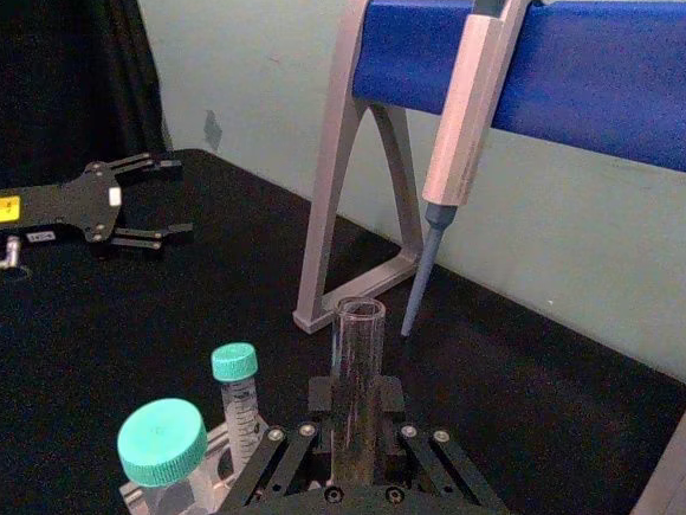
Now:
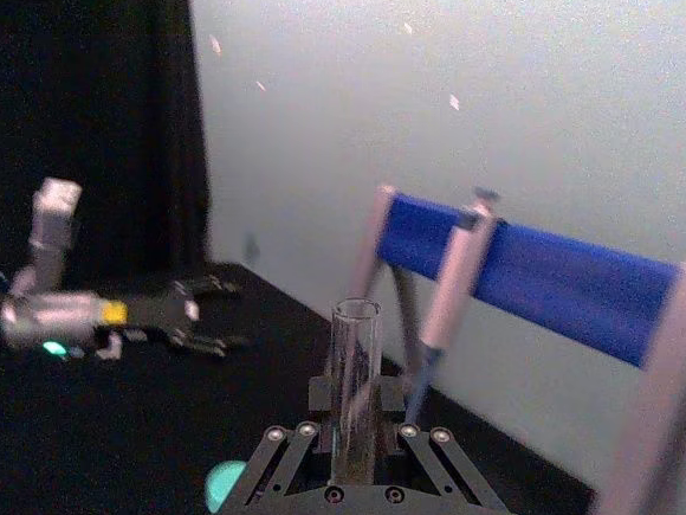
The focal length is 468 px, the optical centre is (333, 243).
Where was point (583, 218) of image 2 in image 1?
[648, 1]
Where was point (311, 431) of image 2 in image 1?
on the gripper
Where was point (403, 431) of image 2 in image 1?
on the gripper
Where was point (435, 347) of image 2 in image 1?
[439, 206]
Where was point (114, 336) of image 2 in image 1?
[12, 241]
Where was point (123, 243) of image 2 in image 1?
[65, 138]
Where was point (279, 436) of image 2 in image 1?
on the gripper
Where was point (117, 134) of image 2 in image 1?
out of view
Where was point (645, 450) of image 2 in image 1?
out of view
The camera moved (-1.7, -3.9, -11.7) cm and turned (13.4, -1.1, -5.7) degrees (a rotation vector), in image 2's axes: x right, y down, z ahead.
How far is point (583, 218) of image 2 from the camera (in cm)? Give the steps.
Same point in image 1: (648, 1)
Lens distortion: small
Without the rotation = (648, 1) rotated by (-13.4, 1.1, 5.7) degrees = (652, 154)
Disparity in x = 652 - 583 = 69 px
Pixels from centre = 652 - 333 = 319 px
Depth = (focal length * move right - pixels from centre * move ahead) / disparity = (468 * (-1.7) - 319 * (-11.7)) / 69 = (-795.6 - (-3732.3)) / 69 = 2936.7 / 69 = 42.6 cm
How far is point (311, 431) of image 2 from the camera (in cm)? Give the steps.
Same point in image 1: it moves with the camera, so can't triangulate
Estimated depth: about 13.5 cm
